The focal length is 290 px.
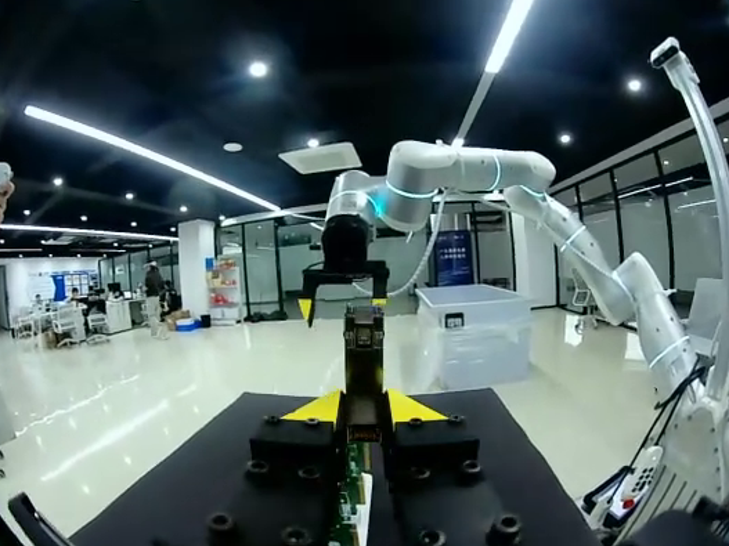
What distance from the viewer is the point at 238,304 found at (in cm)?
569.6

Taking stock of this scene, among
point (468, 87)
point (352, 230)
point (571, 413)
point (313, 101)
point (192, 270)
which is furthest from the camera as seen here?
point (192, 270)

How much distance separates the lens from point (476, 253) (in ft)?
17.427

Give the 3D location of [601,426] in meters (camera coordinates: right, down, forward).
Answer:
(1.602, 1.030, 1.272)

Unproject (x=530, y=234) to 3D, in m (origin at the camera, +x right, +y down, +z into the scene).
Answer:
(3.168, -0.767, 4.903)

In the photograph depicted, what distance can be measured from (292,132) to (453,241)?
335.6cm

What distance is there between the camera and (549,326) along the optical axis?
4005 millimetres

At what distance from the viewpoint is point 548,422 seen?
5.028 ft

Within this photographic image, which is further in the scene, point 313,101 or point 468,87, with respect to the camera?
point 313,101

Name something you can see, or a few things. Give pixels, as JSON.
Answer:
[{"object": "optical module", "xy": [365, 340]}]

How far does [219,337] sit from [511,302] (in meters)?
4.593

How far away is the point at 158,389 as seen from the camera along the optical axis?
92.53 inches

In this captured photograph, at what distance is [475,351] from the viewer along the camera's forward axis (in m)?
2.257

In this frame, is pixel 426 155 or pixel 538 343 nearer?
pixel 426 155

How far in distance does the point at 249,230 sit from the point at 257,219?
12.80 inches

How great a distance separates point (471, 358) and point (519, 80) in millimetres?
2689

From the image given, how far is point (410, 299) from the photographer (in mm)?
5502

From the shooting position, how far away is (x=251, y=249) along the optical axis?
6.081 m
